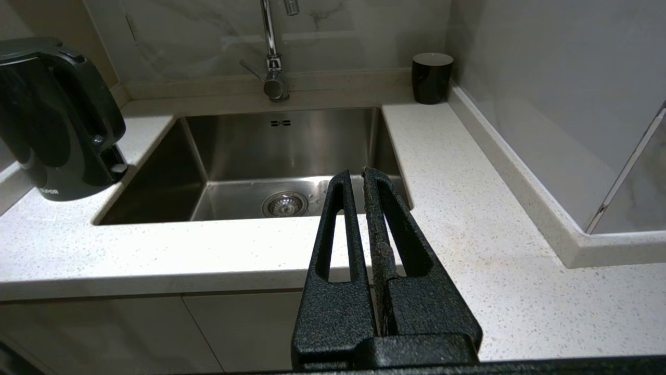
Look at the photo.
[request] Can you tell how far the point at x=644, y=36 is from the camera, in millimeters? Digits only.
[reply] 309
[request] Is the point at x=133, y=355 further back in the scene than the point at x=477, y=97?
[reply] no
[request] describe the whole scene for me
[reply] it's a kitchen counter with a speckled white top and a stainless steel sink set into it, with a chrome faucet behind. there's a kettle to the left and a dark cup in the back corner on the right. a black two-fingered gripper reaches in from the bottom of the picture.
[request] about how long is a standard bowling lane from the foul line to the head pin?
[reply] it's 60 feet, or about 18.3 meters.
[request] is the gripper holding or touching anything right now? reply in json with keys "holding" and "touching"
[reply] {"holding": null, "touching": null}
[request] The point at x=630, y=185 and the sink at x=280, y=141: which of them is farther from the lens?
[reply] sink at x=280, y=141
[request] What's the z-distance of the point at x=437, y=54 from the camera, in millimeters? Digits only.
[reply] 752
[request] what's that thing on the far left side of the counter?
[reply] a black electric kettle
